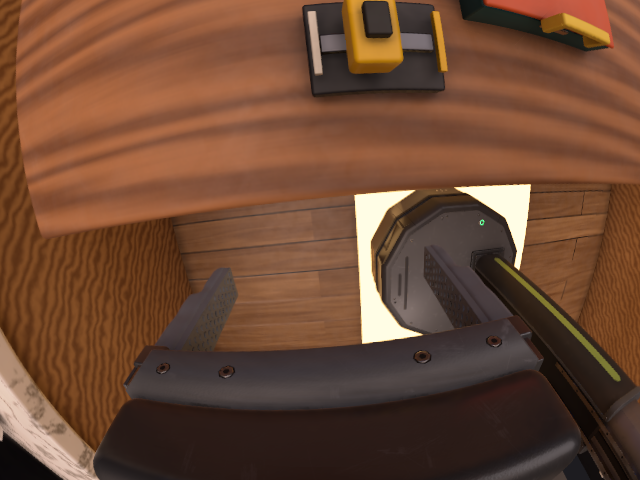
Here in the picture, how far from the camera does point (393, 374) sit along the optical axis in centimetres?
6.2

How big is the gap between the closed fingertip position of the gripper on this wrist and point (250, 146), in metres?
0.14

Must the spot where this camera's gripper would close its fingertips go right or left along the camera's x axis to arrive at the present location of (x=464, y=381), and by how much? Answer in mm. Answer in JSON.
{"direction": "right", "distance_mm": 28}

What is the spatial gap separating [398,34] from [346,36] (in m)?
0.04

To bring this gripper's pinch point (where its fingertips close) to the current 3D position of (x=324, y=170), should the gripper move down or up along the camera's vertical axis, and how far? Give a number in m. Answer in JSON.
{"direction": "up", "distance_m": 0.078}

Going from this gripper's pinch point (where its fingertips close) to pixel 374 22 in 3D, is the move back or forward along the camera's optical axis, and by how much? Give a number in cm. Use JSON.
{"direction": "back", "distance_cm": 3.0}

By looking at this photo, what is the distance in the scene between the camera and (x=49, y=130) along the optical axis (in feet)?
0.71

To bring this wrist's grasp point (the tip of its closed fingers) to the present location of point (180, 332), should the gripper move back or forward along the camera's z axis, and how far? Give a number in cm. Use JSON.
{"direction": "back", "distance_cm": 5.8}

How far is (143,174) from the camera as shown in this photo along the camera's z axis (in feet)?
0.80

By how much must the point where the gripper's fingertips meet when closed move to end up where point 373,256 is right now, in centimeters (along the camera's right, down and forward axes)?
(18.7, 4.0, 85.9)

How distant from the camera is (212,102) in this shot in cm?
22.1

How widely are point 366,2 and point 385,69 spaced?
0.05 m

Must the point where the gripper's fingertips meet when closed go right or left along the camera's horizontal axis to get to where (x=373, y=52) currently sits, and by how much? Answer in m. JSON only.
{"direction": "right", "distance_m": 0.028}

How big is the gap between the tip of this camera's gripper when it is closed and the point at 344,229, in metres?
0.96

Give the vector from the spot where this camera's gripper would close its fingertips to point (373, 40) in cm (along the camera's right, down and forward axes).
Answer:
(2.8, -14.0, -1.7)

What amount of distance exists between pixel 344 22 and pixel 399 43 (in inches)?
1.86

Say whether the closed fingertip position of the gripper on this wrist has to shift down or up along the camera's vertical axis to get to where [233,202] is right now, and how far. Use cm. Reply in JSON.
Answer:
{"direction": "up", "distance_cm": 5.3}

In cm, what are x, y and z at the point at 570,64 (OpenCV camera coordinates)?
(27.7, -19.4, 19.1)

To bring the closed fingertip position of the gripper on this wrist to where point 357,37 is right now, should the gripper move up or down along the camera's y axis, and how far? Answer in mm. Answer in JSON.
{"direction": "up", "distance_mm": 142}

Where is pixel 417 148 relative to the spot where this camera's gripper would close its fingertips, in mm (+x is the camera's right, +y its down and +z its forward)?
(81, -99, 73)
